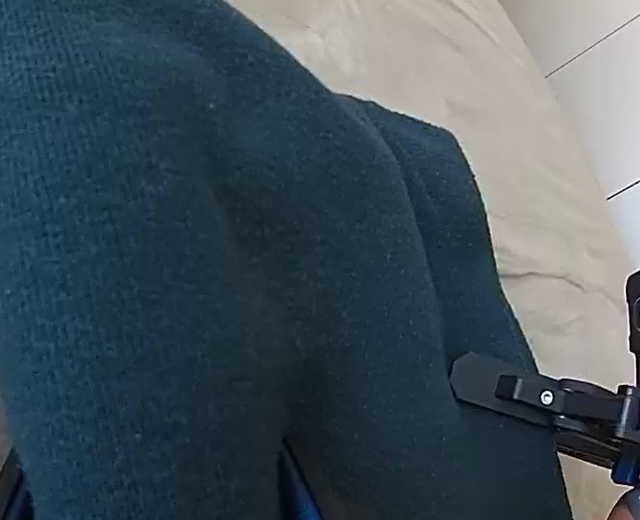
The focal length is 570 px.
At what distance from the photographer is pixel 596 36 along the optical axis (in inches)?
71.94

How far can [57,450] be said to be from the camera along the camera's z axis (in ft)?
0.236

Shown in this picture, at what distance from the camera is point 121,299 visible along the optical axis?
8.1 cm

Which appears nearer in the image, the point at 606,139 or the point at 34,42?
the point at 34,42

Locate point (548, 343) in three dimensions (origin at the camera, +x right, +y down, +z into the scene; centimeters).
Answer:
(17.4, 5.7, 39.8)

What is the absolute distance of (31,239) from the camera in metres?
0.081

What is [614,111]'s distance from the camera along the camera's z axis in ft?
5.854

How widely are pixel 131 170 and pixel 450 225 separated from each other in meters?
0.165

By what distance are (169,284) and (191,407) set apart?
0.065ft

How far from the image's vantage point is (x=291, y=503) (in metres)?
0.092

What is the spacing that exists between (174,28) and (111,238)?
0.068 meters

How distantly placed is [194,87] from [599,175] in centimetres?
201.7

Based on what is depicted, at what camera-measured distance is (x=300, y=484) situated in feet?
0.303

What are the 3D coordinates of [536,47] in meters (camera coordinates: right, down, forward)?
(0.887, -0.810, 1.995)

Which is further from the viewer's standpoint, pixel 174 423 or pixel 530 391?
pixel 530 391

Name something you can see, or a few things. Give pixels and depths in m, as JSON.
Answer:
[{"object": "teal sweater", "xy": [155, 221], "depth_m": 0.090}]

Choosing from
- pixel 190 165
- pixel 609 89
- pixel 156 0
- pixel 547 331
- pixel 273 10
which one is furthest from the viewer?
pixel 609 89

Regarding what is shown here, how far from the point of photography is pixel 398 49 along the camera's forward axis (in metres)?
0.428
